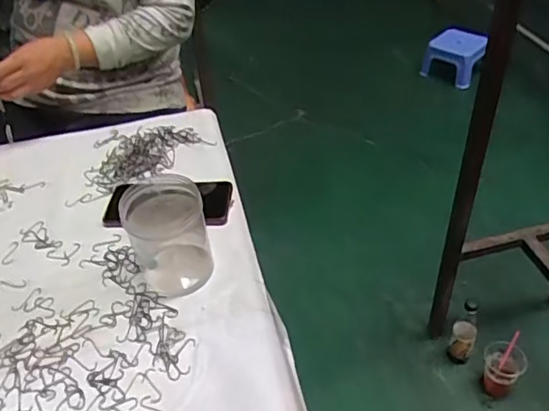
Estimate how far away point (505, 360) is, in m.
1.276
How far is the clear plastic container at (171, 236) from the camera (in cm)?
63.6
